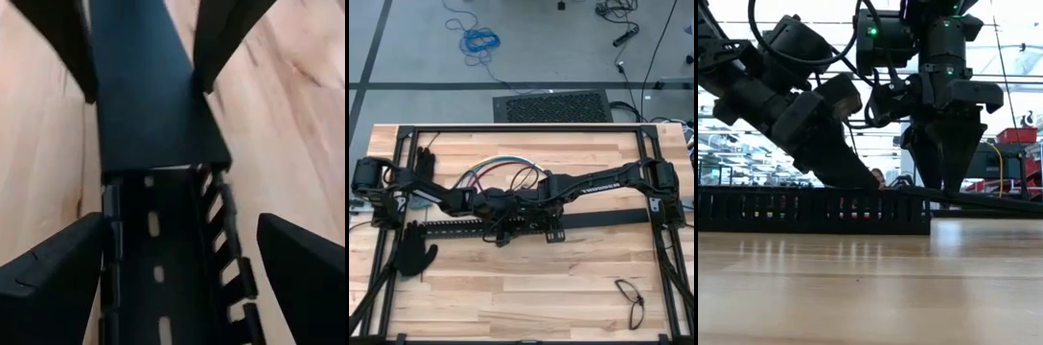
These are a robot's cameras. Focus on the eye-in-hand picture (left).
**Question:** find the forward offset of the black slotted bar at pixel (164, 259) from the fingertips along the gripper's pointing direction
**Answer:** 1.6 cm

